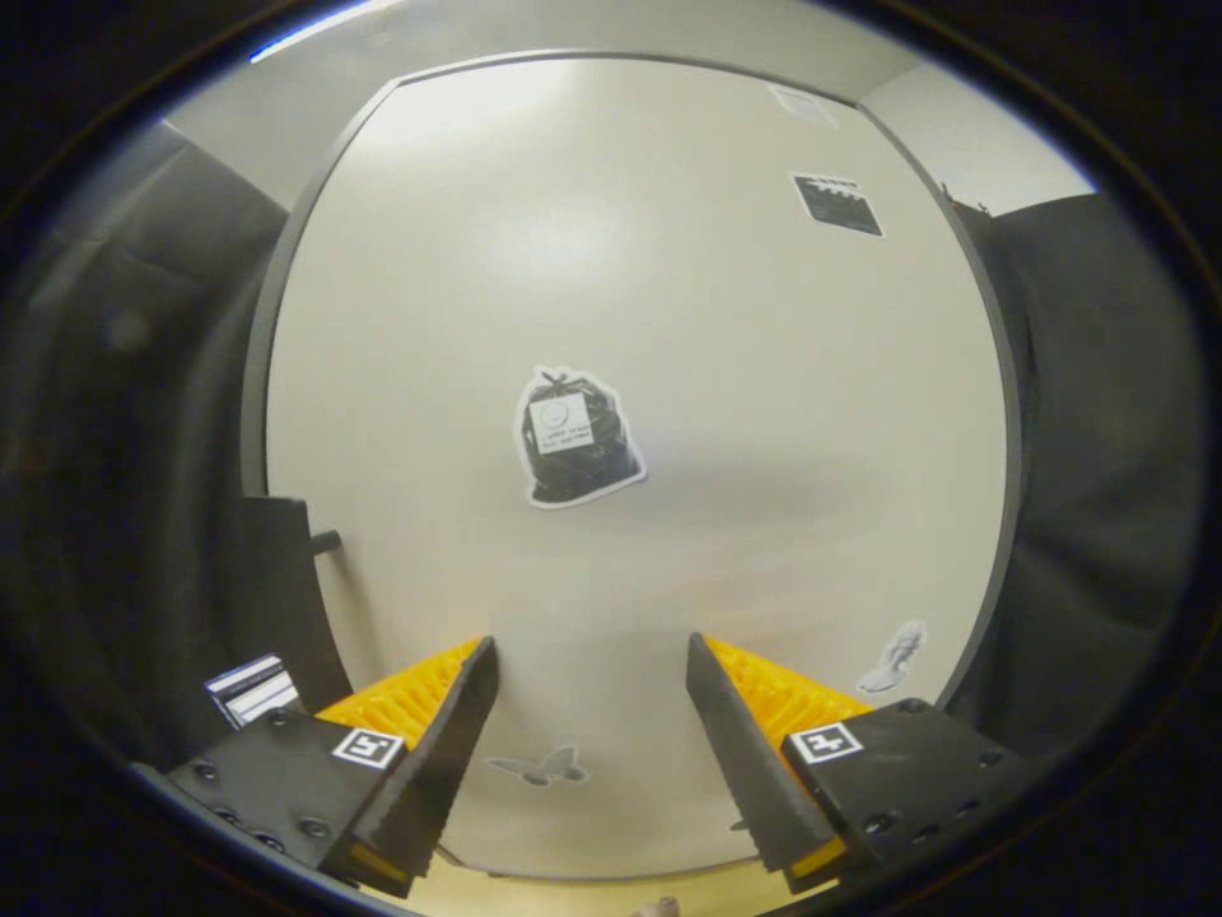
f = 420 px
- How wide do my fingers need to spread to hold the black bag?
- The real-world width of the black bag is close to 0.034 meters.
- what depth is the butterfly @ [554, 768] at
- The z-distance from the camera to the butterfly @ [554, 768] is 0.141 meters.
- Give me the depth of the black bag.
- The estimated depth of the black bag from the camera is 0.140 meters.
